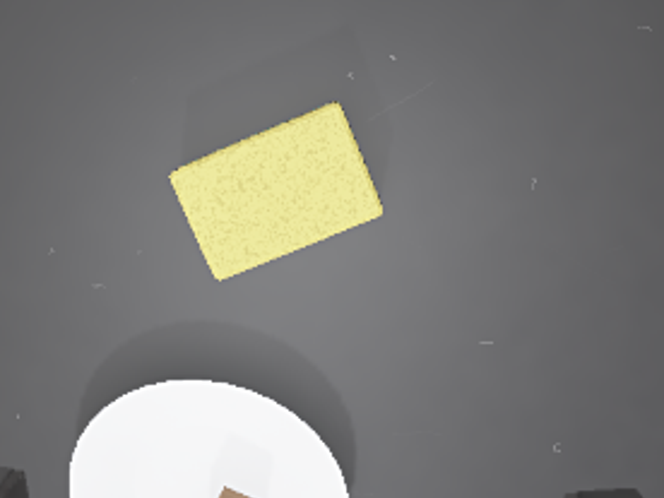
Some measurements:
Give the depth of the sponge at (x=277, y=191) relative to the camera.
39.2 centimeters
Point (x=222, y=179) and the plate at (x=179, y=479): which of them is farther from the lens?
The plate at (x=179, y=479)
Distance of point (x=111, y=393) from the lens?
45.3 centimeters
